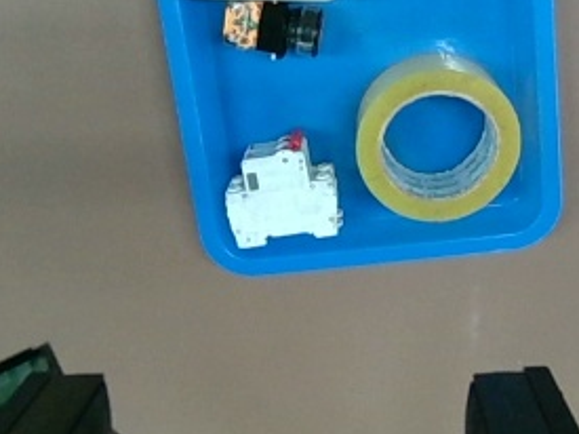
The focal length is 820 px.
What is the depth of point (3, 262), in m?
0.640
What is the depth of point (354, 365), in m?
0.664
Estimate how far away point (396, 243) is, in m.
0.603
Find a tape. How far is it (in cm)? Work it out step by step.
Position in the image: (434, 196)
Endpoints: (438, 53), (438, 220)
Size in the image = 220 - 53 = 167 px
Actual size ≈ 11.7 cm
Distance = focal length × actual size / size in the image = 820 × 11.7 / 167 = 57.4 cm
